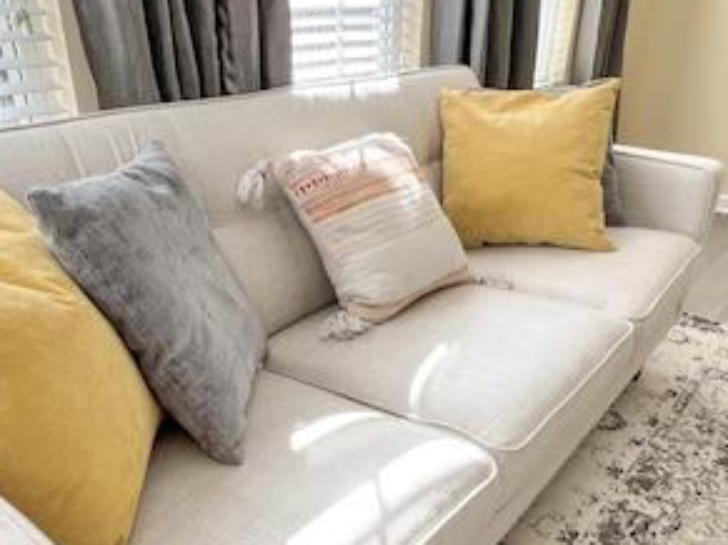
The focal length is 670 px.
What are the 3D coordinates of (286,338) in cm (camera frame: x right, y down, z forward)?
(-17, 15, 143)

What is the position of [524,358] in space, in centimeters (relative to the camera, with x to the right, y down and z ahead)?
(30, 18, 129)

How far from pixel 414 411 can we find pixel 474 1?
1745mm

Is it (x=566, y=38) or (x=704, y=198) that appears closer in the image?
(x=704, y=198)

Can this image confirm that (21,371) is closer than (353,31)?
Yes

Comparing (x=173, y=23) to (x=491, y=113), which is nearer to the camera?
(x=173, y=23)

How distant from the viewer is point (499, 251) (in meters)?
1.90

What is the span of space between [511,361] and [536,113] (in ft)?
2.78

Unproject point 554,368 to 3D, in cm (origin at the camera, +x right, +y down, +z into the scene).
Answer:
(36, 19, 128)

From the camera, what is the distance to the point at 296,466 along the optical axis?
3.19 ft

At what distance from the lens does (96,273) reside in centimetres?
91

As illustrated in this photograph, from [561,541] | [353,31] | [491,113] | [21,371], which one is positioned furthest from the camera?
[353,31]

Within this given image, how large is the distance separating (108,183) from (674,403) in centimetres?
169

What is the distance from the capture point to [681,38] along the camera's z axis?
372cm

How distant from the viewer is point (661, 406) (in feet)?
6.43

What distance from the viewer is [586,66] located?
3.42 meters

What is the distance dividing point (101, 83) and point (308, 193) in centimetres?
50

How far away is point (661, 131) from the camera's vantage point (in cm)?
389

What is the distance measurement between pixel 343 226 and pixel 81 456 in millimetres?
826

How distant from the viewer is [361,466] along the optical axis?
3.21 ft

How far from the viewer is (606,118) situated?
1896mm

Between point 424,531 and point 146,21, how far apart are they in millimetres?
1183

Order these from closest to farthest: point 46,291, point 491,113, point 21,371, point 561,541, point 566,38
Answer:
point 21,371, point 46,291, point 561,541, point 491,113, point 566,38
